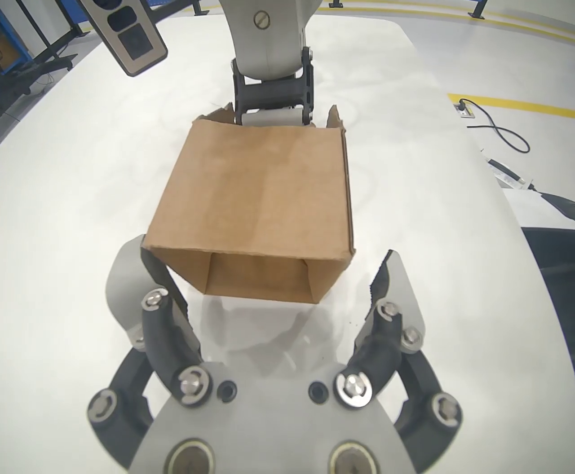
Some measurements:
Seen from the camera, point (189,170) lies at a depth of 0.11 m.
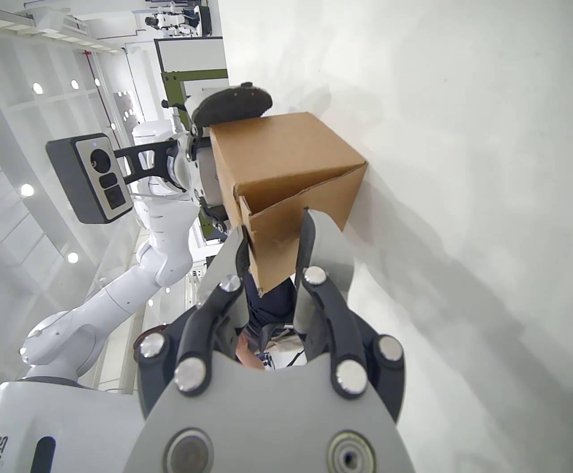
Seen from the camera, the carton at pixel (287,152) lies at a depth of 0.13 m.
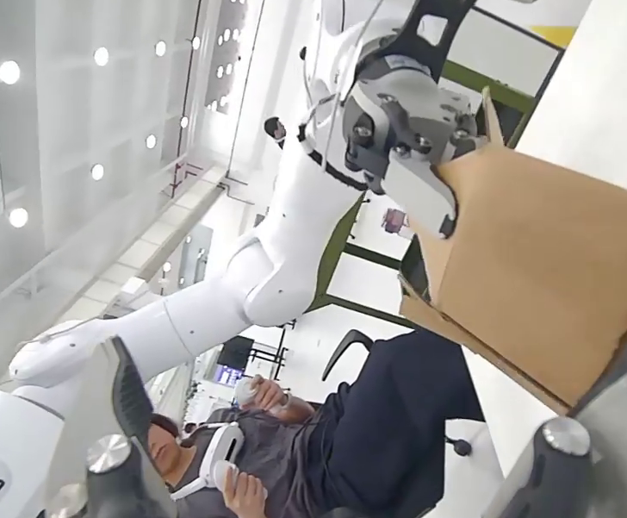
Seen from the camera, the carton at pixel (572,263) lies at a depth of 0.14 m.
